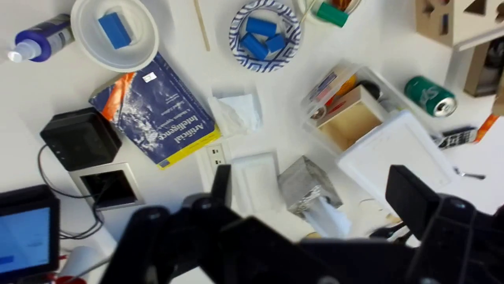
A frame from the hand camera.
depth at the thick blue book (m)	0.651
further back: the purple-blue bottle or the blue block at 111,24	blue block
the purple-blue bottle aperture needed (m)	0.055
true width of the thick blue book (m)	0.240
